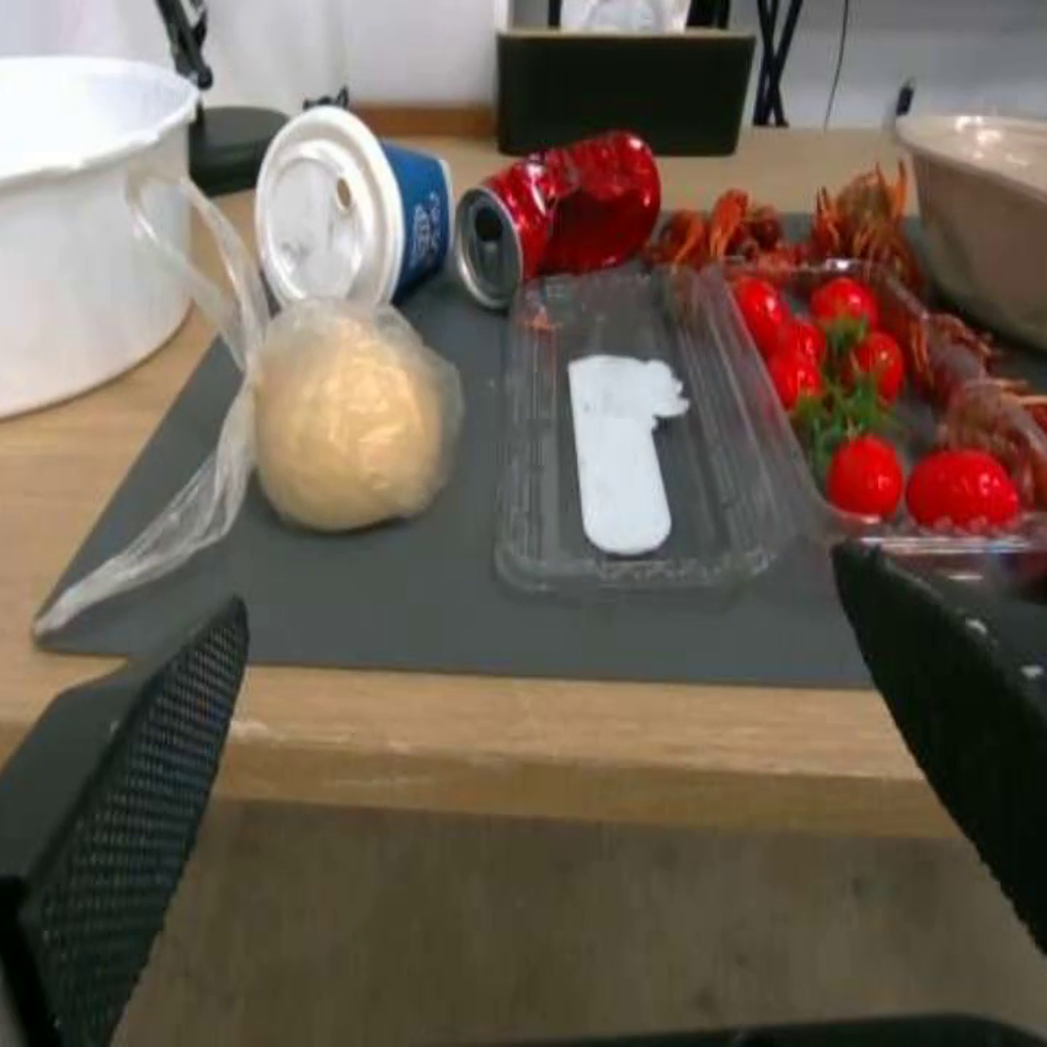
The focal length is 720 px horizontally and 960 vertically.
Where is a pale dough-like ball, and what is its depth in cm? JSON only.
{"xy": [348, 404], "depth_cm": 27.0}
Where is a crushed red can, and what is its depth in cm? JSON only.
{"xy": [572, 208], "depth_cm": 42.4}
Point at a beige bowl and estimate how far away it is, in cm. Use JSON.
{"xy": [1046, 215], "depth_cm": 34.6}
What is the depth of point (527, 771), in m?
0.218
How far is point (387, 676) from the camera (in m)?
0.238
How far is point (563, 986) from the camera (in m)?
0.959
